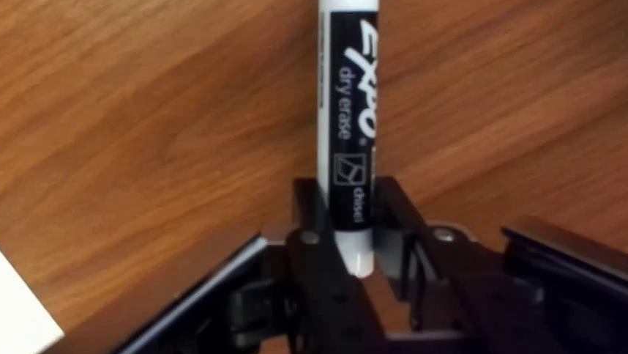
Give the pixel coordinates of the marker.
348,83

